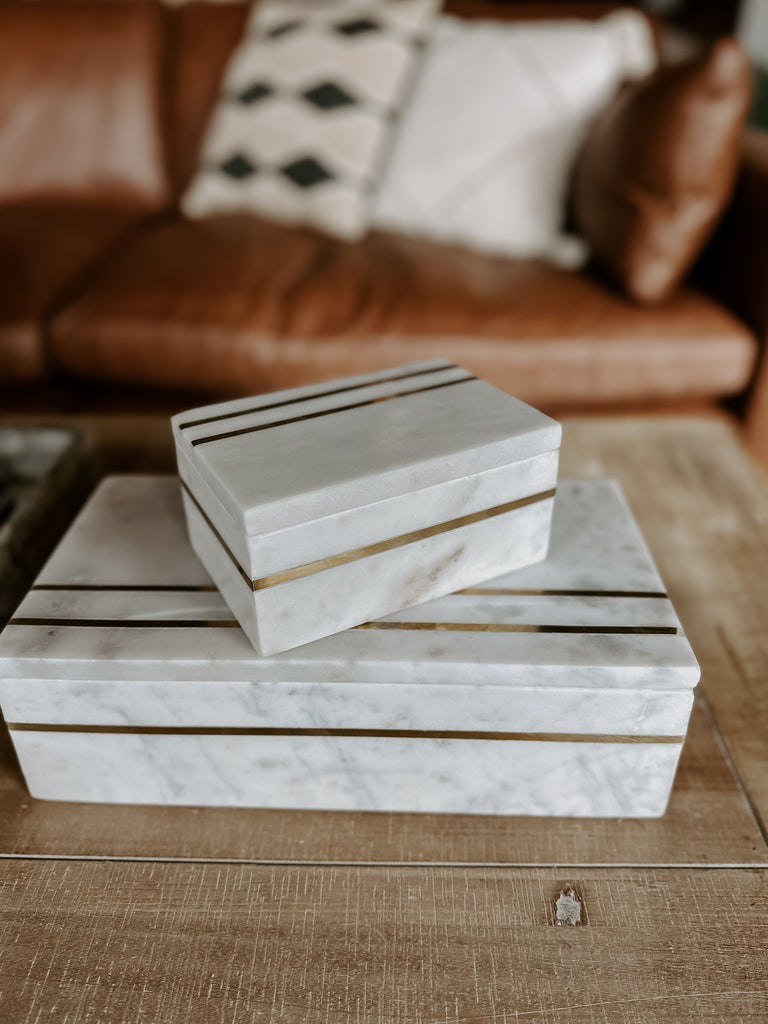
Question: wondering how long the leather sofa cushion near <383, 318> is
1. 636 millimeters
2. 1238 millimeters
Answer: 1

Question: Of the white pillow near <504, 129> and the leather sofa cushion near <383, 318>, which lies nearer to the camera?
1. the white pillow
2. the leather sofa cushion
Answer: 2

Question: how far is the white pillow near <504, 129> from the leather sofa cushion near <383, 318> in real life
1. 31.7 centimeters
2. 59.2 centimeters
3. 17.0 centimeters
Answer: 1

